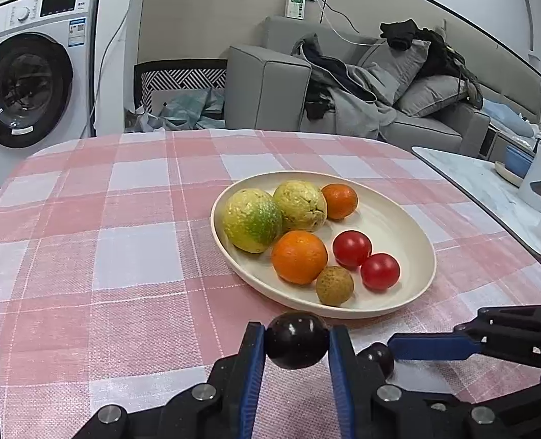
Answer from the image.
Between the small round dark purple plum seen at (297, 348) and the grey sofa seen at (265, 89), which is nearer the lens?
the small round dark purple plum
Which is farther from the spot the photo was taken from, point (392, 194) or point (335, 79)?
point (335, 79)
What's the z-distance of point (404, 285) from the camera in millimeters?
239mm
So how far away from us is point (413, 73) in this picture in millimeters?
1441mm
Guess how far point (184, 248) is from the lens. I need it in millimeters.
254mm
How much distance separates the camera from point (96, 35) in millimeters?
935mm
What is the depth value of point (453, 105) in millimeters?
1557mm
